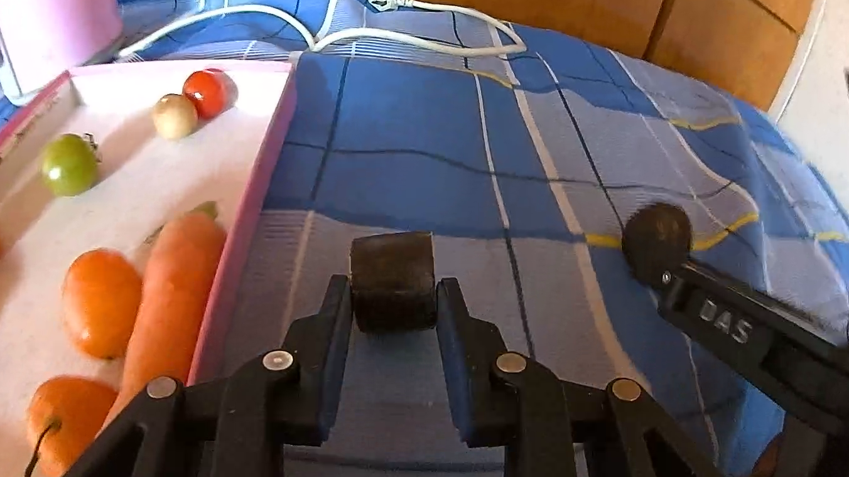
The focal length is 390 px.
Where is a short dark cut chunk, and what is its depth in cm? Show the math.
Pixel: (392, 283)
Edges: (350, 286), (435, 280)
Size in pixels = sqrt((435 - 350)^2 + (286 - 280)^2) = 85 px
Physical size: about 2.6 cm
Distance from the camera = focal length * physical size / size in pixels = 390 * 2.6 / 85 = 11.9 cm
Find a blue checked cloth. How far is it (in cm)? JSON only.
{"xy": [521, 139], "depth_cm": 24.1}
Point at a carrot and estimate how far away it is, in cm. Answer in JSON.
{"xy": [169, 302], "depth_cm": 9.6}
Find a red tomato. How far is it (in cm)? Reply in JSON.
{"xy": [205, 91], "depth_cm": 20.1}
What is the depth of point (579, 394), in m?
0.07
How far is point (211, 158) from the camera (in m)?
0.19
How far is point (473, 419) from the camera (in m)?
0.07
